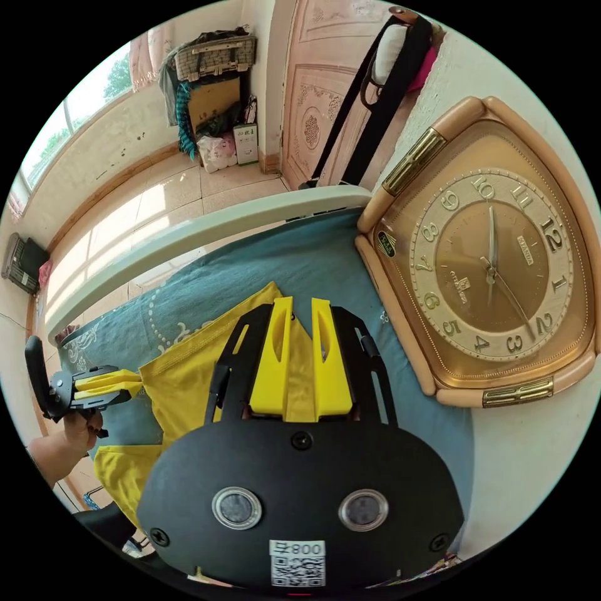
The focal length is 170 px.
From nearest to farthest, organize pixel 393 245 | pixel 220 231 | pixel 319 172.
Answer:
pixel 220 231
pixel 393 245
pixel 319 172

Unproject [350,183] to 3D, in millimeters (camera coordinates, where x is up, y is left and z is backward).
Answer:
(329, -130, -401)

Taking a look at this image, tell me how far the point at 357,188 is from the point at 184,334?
16.24 inches

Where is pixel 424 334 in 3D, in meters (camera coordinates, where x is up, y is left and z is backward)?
(-0.056, -0.228, -0.279)

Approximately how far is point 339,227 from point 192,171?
1.80 m

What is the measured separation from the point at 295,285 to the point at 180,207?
139.7 cm

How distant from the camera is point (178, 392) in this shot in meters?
0.22

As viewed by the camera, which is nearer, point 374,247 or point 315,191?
point 315,191

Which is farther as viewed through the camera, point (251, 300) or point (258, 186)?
point (258, 186)

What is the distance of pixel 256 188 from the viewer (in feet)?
3.78

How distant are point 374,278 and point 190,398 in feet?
1.27

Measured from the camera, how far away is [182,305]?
27.6 centimetres

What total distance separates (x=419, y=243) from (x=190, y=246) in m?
0.37

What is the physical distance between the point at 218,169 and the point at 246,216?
1.59 m

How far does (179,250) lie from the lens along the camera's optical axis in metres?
0.22

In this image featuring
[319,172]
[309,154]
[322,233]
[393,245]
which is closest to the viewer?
[393,245]

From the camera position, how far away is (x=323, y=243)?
0.34 metres

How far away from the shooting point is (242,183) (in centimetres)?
115.7

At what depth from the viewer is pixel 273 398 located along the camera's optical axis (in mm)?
61

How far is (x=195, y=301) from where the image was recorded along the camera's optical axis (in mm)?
281

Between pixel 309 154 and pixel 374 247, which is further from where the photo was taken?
pixel 309 154

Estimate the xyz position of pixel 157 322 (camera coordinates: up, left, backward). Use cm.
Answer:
(-3.4, 27.4, -26.2)

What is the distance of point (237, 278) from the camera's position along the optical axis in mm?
302
